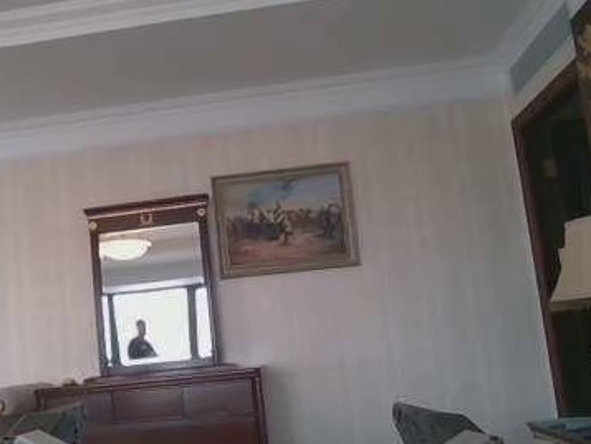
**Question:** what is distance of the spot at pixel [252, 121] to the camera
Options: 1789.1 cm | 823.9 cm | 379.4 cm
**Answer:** 379.4 cm

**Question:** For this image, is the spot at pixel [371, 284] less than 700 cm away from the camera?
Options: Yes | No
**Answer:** Yes

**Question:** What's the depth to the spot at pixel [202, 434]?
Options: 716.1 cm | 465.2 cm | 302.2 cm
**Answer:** 302.2 cm

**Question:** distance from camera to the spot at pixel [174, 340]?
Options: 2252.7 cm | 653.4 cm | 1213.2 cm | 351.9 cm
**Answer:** 351.9 cm

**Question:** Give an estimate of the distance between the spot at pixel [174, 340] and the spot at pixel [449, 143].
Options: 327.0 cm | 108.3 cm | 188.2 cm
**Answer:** 188.2 cm

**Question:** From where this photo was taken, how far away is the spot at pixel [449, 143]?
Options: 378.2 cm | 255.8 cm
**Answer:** 378.2 cm

